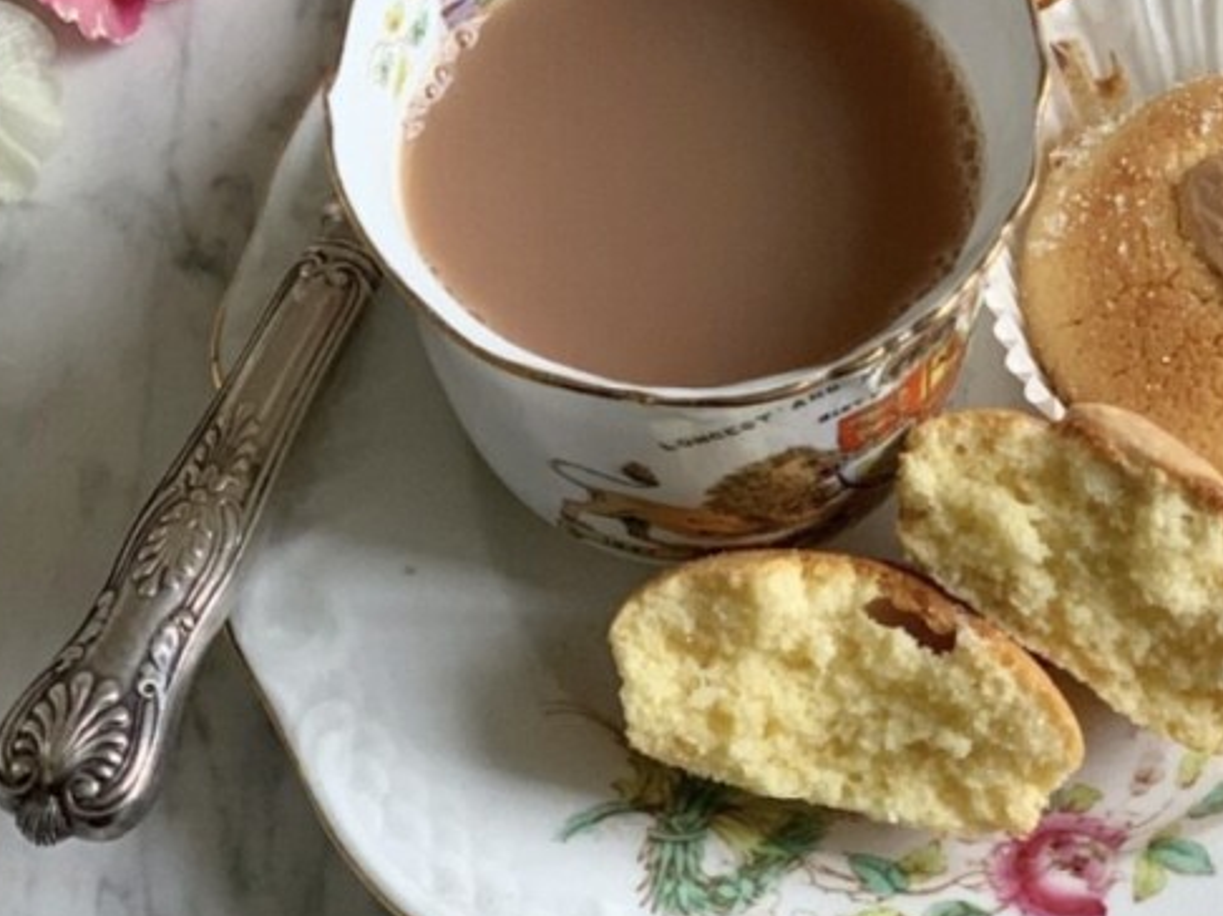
> Compute the depth of the silver butter knife @ (x=268, y=388) in camera coordinates.
A: 521 mm
B: 250 mm
A
> Estimate the physical length of the cupcake cut in half @ (x=841, y=693) from the picture.
A: 88 mm
B: 56 mm
B
